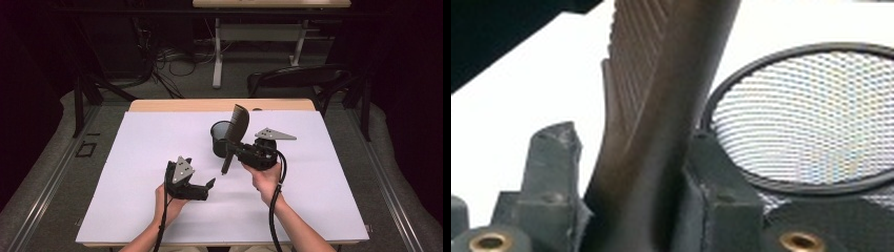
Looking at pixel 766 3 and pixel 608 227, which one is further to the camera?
pixel 766 3

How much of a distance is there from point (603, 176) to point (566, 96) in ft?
1.232

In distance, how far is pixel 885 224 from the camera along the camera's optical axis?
0.628 ft

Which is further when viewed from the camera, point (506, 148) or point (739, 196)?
point (506, 148)

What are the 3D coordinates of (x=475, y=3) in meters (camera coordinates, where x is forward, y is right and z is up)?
(1.073, -0.437, 0.274)

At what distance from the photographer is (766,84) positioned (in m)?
0.235

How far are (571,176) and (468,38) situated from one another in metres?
1.096

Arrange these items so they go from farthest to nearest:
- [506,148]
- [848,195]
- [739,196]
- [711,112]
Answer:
[506,148], [711,112], [848,195], [739,196]

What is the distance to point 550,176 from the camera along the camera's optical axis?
0.084m

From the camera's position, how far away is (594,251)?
3.58 inches

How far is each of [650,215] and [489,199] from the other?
308 millimetres

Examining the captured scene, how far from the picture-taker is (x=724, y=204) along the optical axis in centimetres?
7.7

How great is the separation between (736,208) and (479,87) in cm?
48.3

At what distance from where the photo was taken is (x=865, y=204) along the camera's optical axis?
181mm

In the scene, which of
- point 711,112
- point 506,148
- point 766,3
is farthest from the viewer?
point 766,3

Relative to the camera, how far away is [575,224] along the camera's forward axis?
7.7cm

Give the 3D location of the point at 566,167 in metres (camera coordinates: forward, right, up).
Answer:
(0.087, -0.019, -0.007)

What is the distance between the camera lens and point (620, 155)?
8.6cm

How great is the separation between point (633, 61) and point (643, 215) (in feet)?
0.087

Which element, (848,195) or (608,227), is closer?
(608,227)

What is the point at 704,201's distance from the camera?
79 millimetres

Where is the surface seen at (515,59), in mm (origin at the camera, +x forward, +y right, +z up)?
(540, -173, 74)

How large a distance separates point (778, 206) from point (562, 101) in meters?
0.298
